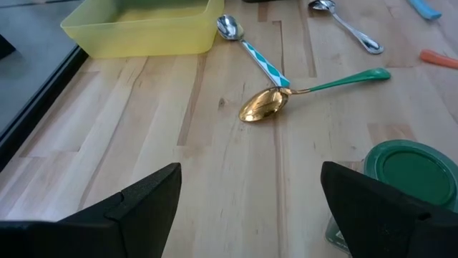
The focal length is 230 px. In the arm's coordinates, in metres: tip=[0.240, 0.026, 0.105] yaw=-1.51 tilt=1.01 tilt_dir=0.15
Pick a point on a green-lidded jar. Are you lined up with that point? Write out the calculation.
Green-lidded jar: pixel (411, 172)
Going straight down, the gripper lands at: (263, 235)
Error right in the picture ~ 0.078 m
Error up in the picture ~ 0.002 m
Picture right, in the arm's axes = (cos(yaw), sin(yaw)) = (cos(-1.51), sin(-1.51)) = (0.061, -0.998)
Picture up, in the arm's axes = (-sin(yaw), cos(yaw)) = (0.998, 0.061)
Move = error right * picture right + error up * picture up = 0.078 * (0.061, -0.998) + 0.002 * (0.998, 0.061) = (0.007, -0.078) m
New position = tip + move = (0.240, 0.026) + (0.007, -0.078) = (0.247, -0.052) m
Distance to move = sqrt(0.007**2 + (-0.078)**2) = 0.078 m
Lined up (within 0.02 m)? 0.078 >= 0.02, so no
